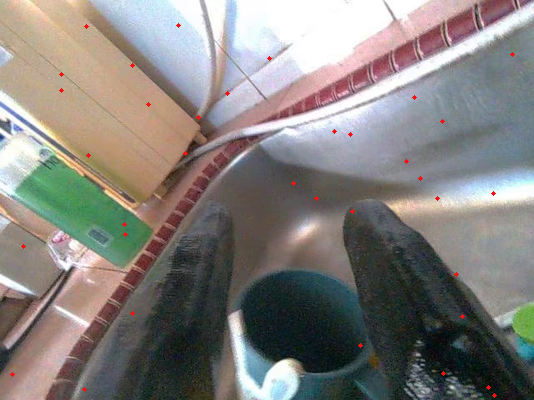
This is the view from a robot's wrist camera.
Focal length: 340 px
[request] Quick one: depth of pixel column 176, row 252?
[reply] Relative to the camera, pixel column 176, row 252 sits at a depth of 7.2 cm.
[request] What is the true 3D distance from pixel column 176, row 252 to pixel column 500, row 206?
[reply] Straight-line distance, pixel column 176, row 252 to pixel column 500, row 206: 28.4 cm.
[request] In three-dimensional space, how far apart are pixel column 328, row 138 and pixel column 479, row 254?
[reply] Measured point to point, pixel column 328, row 138 and pixel column 479, row 254 are 15.8 cm apart.
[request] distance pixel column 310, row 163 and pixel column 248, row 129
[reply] distance from pixel column 310, row 163 to pixel column 248, row 129 is roughly 8.0 cm
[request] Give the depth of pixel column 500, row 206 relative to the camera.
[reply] From the viewpoint of this photo, pixel column 500, row 206 is 26.7 cm away.
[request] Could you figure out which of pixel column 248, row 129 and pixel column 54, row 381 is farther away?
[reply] Of pixel column 248, row 129 and pixel column 54, row 381, the more distant from the viewpoint is pixel column 248, row 129.
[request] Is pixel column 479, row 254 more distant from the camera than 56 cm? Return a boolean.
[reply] False
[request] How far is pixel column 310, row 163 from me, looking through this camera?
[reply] Seen from the camera, pixel column 310, row 163 lies at a depth of 35.6 cm.
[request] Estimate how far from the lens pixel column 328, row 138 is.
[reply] The camera depth at pixel column 328, row 138 is 31.4 cm.
